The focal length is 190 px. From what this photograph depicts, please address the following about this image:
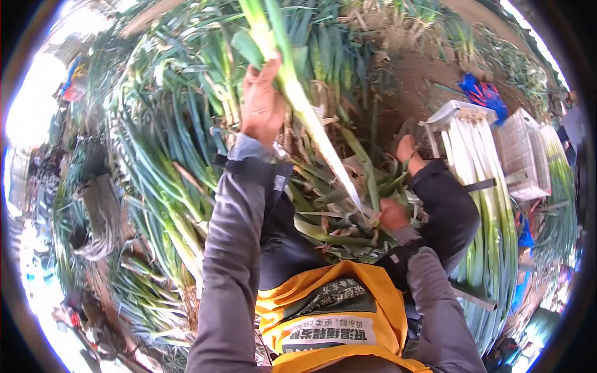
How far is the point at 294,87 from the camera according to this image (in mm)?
292

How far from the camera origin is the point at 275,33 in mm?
218

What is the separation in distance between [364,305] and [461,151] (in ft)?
1.95

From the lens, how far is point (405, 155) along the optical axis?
2.269 ft

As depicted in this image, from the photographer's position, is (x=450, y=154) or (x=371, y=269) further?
(x=450, y=154)

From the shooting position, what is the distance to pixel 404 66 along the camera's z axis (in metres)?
0.88

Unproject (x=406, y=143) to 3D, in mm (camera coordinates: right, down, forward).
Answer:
(457, -179, 703)

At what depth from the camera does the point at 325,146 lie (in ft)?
1.29

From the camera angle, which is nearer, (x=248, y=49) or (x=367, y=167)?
(x=248, y=49)

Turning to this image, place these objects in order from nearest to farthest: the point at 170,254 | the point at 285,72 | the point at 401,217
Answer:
the point at 285,72
the point at 401,217
the point at 170,254

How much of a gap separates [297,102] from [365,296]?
42.7 cm

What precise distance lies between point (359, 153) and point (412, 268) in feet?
1.47

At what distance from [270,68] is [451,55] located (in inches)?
60.30

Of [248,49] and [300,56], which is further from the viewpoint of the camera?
[300,56]

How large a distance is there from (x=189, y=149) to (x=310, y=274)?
66.9 centimetres

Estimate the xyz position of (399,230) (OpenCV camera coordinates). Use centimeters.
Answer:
(25.6, 11.4, 42.4)

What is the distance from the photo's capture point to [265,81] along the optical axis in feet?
0.83

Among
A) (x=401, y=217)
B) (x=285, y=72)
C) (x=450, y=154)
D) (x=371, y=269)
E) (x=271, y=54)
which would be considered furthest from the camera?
(x=450, y=154)

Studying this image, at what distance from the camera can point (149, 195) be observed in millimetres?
622

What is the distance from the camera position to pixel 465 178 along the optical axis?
18.49 inches

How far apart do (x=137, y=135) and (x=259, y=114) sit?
71.0 cm

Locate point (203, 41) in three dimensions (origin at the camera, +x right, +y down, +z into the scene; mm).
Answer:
(-466, -709, 652)

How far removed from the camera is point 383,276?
0.38 metres
